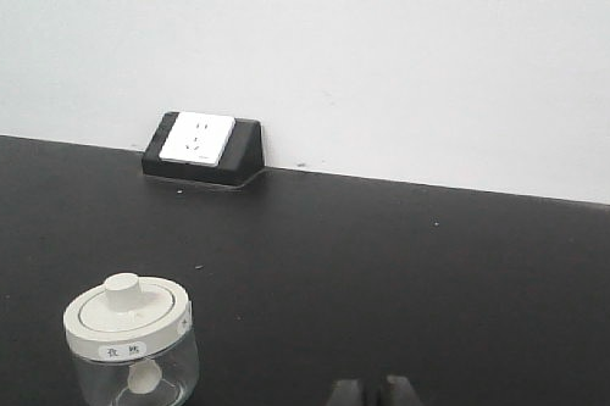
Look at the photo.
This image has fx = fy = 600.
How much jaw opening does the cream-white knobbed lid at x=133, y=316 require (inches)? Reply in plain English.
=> Best guess: 3.2 in.
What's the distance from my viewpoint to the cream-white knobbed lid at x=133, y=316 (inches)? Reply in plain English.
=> Looks like 15.8 in.
